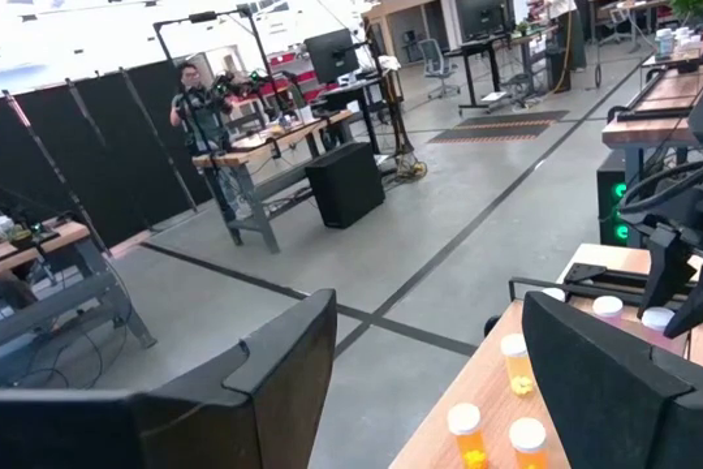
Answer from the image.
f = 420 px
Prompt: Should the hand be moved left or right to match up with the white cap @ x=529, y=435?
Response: right

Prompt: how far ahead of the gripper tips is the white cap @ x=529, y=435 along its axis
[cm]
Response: 14.9

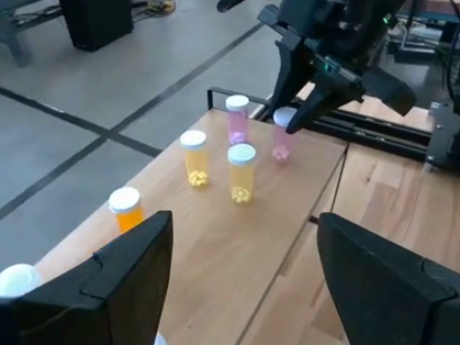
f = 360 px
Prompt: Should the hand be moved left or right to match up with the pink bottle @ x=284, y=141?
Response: right

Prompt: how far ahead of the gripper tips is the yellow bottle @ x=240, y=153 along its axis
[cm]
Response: 22.9

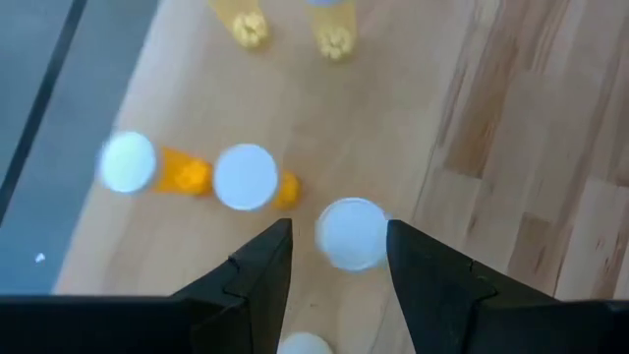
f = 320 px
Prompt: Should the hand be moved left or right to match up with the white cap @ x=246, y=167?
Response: left

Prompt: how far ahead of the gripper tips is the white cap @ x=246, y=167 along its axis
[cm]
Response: 2.3

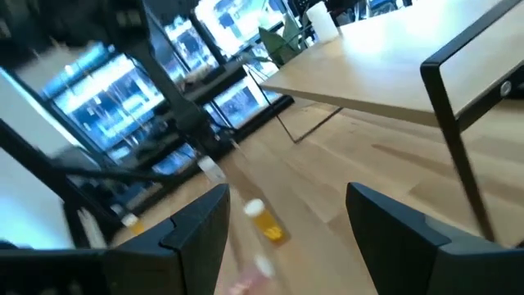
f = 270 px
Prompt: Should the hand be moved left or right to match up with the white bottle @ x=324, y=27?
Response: right

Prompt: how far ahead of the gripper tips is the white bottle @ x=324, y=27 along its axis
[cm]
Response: 39.4

